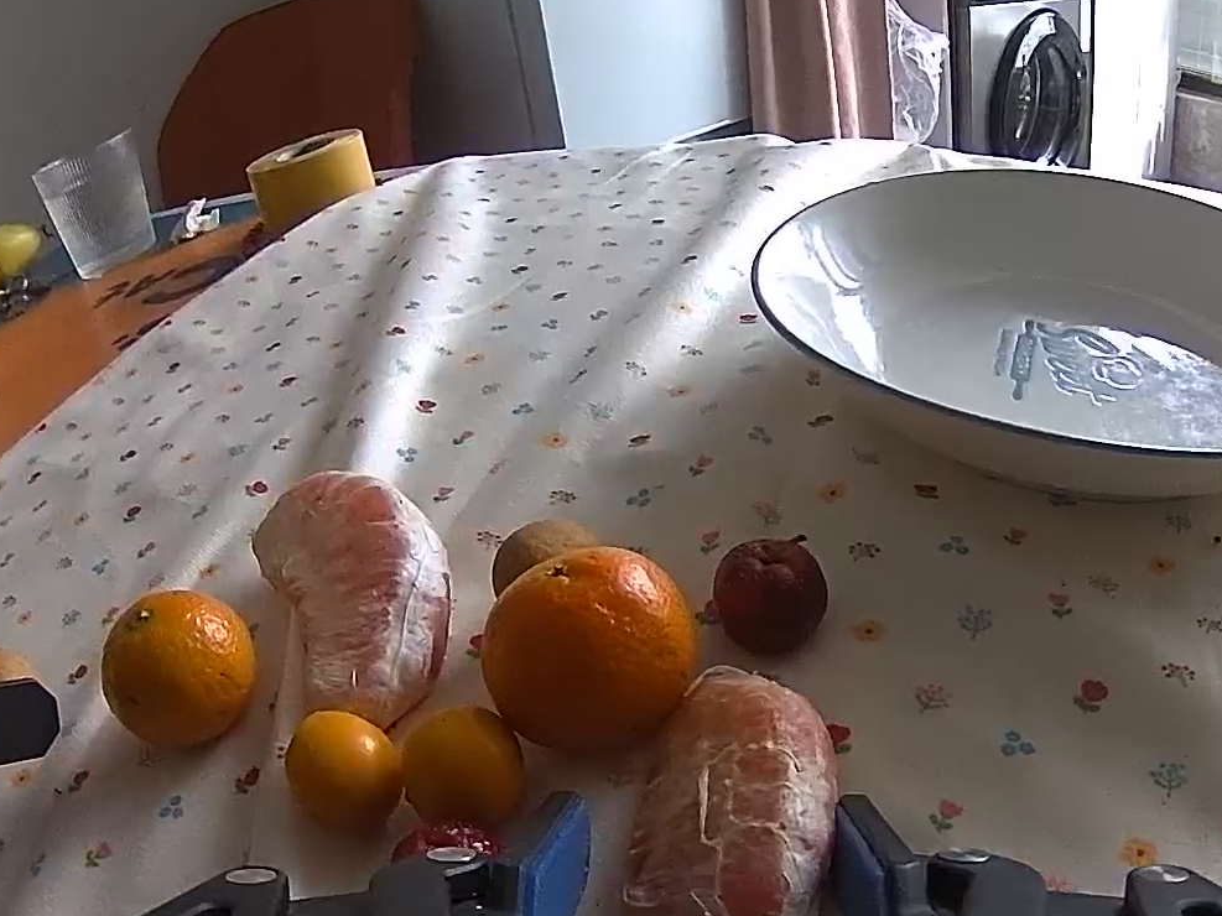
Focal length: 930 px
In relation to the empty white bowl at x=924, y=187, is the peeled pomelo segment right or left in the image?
Left
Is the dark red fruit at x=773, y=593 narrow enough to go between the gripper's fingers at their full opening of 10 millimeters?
No
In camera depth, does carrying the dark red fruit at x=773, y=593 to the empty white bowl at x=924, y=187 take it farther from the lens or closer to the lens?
Farther
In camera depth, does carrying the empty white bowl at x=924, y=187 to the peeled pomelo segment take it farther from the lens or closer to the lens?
Closer
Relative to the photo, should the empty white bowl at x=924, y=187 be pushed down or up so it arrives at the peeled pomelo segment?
Down
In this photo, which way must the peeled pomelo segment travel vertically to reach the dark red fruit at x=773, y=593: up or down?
Up
